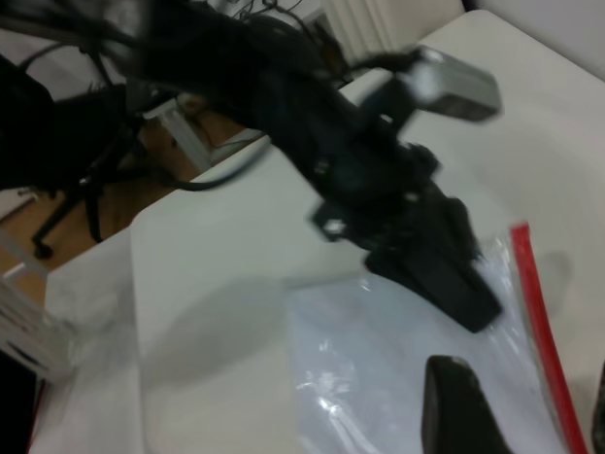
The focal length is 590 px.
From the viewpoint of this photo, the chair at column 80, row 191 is 220.3 cm away.
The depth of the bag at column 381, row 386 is 50.3 cm.
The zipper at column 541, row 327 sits 44.9 cm from the camera.
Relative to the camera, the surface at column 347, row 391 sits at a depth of 51.8 cm.
